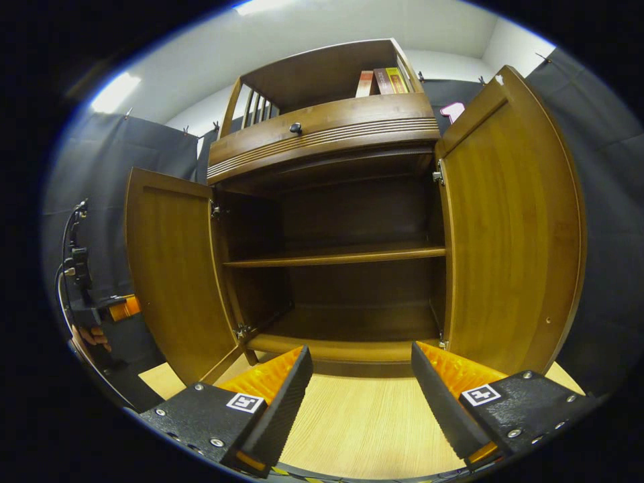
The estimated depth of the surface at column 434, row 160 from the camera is 0.360m.
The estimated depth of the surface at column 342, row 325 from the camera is 0.639m.
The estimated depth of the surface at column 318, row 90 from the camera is 0.731m.
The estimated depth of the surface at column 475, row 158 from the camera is 0.193m.
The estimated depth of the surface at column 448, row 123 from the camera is 0.714m.
